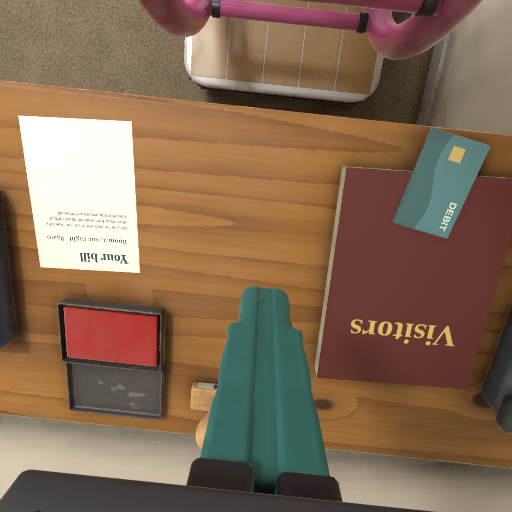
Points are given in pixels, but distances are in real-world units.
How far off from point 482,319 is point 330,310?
151mm

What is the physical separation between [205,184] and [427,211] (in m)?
0.21

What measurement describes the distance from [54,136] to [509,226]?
0.43 meters

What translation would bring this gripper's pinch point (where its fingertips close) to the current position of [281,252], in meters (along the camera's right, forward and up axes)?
(0.022, 0.181, 0.027)

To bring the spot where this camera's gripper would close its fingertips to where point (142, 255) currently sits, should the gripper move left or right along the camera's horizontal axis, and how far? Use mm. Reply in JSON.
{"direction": "left", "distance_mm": 121}

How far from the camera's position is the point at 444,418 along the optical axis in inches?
15.82

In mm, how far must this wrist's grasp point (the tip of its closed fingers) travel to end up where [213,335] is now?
227

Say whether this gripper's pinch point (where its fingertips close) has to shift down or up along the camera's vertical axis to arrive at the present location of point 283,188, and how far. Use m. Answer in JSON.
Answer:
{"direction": "up", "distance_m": 0.088}

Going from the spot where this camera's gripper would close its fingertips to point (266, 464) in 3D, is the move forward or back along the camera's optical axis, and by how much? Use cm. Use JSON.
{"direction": "back", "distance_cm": 9.4}

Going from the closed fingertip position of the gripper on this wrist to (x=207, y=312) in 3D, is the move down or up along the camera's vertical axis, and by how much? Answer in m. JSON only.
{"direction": "down", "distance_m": 0.038}

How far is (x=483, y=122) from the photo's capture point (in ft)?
2.47

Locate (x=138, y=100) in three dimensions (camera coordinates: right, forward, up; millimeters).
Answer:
(-106, 310, 140)

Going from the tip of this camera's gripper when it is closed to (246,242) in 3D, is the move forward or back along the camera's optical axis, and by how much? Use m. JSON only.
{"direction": "forward", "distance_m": 0.179}

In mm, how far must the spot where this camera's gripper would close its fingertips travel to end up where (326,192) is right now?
193

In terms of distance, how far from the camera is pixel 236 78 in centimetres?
87.0

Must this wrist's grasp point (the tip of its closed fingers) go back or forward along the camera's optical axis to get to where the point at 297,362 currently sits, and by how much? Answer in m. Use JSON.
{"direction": "back", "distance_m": 0.059}

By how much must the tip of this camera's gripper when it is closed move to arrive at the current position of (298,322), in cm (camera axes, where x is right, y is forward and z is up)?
(4.2, 20.4, -4.9)

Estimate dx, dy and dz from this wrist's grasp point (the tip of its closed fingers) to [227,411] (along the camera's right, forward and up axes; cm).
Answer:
(-1.1, -8.2, -1.5)

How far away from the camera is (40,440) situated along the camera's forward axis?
41.5cm

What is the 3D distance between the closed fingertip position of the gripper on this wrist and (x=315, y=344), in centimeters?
23.2
